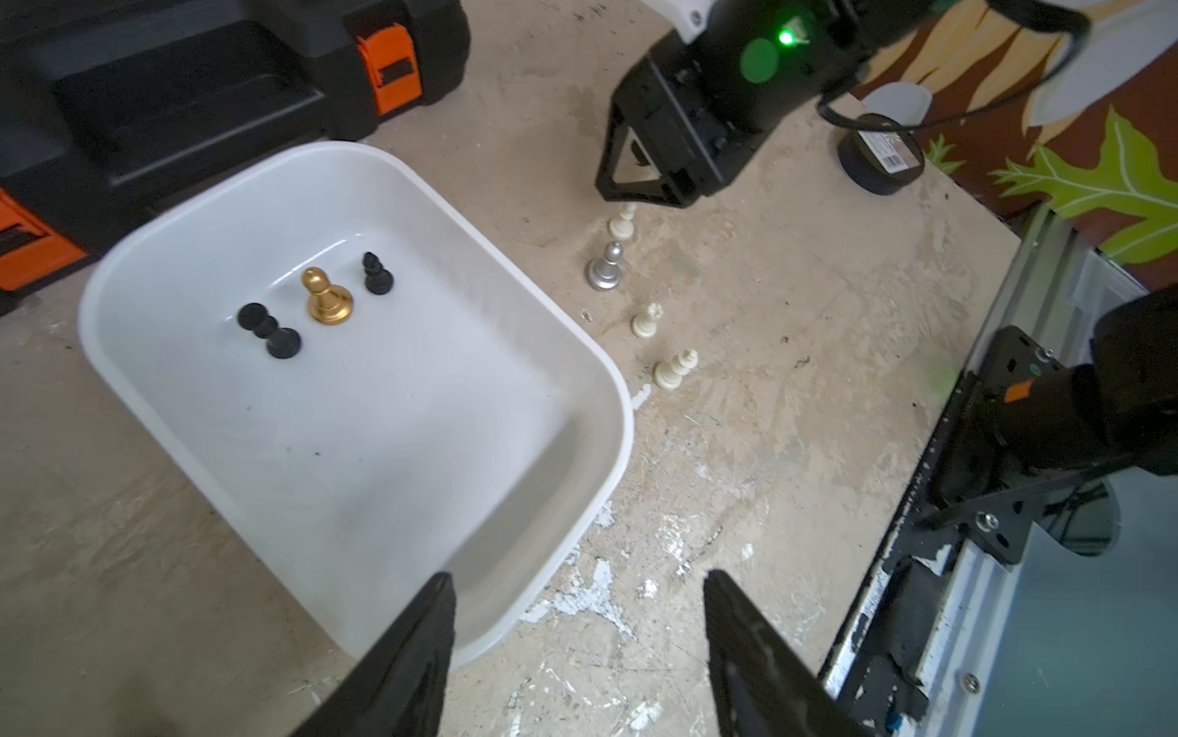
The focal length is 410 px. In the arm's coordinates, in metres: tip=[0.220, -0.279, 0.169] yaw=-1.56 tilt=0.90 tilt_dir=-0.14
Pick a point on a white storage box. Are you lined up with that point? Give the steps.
White storage box: pixel (592, 363)
Going straight down, the gripper lands at: (544, 577)
Offset right in the picture ≈ 0.023 m
Offset up in the picture ≈ 0.099 m
Picture right, in the arm's axes = (cos(yaw), sin(yaw)) = (cos(-1.56), sin(-1.56)) = (0.011, -1.000)
Picture up, in the arm's axes = (-sin(yaw), cos(yaw)) = (1.000, 0.011)
Move = offset right × picture right + offset up × picture up = 0.023 × (0.011, -1.000) + 0.099 × (1.000, 0.011) = (0.099, -0.022) m
New position = tip + move = (0.220, -0.279) + (0.099, -0.022) = (0.319, -0.301) m
Distance to move = √(0.099² + (-0.022)²) = 0.101 m
Lined up (within 0.02 m)? 0.101 ≥ 0.02, so no
